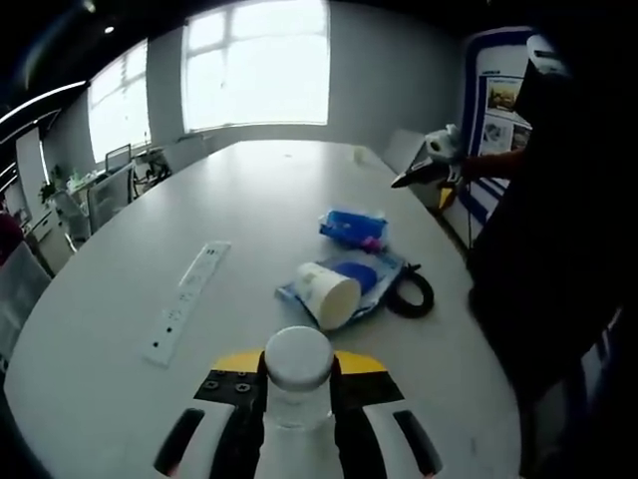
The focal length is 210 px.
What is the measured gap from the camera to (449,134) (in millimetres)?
287

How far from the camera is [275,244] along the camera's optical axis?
0.455 metres

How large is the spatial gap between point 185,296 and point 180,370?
147mm

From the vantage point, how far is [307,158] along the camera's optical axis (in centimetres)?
101.4

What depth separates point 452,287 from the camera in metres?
0.349

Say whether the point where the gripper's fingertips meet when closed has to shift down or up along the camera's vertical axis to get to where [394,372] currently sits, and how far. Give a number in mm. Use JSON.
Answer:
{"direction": "down", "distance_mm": 114}

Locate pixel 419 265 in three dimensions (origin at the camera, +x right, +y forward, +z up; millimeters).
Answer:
(219, 384, -27)

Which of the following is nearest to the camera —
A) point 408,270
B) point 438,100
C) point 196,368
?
point 196,368

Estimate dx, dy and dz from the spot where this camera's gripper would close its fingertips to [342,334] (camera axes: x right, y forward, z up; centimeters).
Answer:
(5.0, 16.7, -7.0)

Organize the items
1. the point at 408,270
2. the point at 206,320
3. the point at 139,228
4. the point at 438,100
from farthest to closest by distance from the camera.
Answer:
the point at 438,100
the point at 139,228
the point at 408,270
the point at 206,320

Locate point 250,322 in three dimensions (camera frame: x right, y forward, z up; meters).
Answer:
(-0.092, 0.306, -0.109)

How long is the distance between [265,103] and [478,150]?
6.991 ft

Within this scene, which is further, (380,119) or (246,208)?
(380,119)

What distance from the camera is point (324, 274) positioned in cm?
26.9

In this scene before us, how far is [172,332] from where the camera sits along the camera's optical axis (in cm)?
27.9

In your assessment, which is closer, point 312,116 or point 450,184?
point 450,184

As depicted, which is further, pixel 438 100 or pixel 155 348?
pixel 438 100

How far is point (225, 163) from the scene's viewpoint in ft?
3.363

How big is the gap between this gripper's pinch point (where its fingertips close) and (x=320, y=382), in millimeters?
42

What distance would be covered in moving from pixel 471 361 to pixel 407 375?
0.400 feet

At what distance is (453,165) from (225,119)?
91.50 inches

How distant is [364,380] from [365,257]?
1.085 feet

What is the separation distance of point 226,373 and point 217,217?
0.554m

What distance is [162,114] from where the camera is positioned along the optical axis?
1677 mm

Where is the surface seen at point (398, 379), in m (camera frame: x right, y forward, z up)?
(0.120, 0.230, -0.172)

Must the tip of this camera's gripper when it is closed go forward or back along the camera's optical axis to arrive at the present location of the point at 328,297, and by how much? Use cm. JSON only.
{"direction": "forward", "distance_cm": 12.0}

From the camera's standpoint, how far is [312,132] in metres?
1.838
